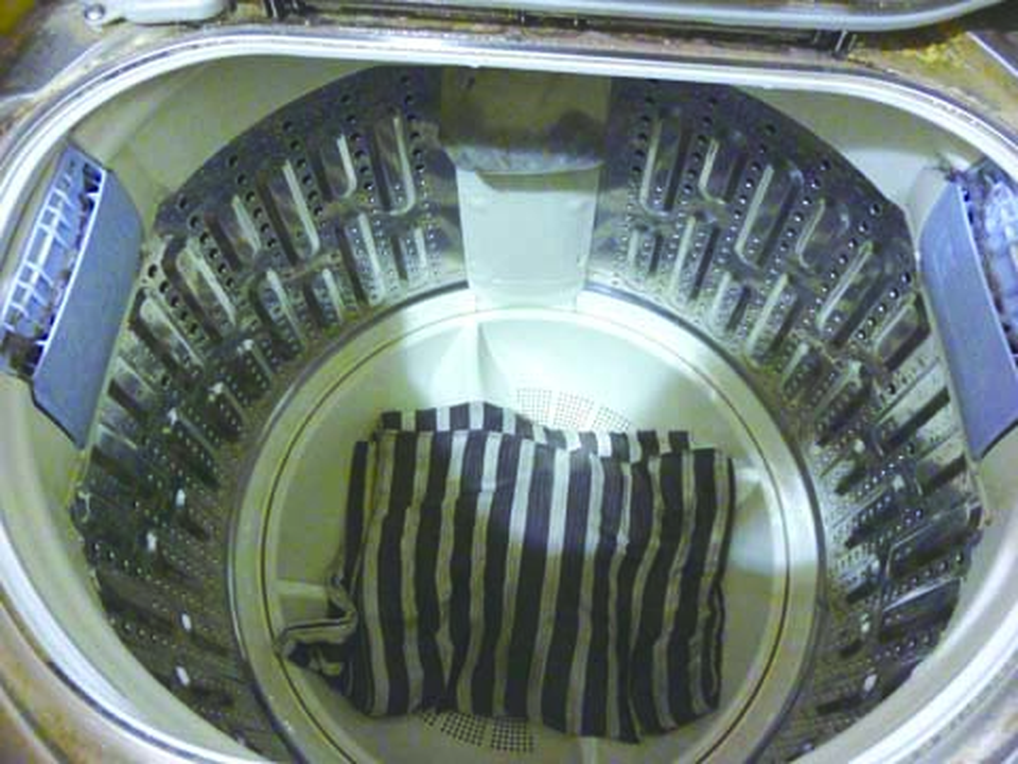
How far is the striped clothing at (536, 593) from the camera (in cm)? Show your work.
Edge pixels: (279, 635), (723, 635)
True size ≈ 31.5 cm
Size in pixels = 723 − 279 = 444 px
Focal length ≈ 730 px
Depth = focal length × true size / size in pixels = 730 × 31.5 / 444 = 51.8 cm
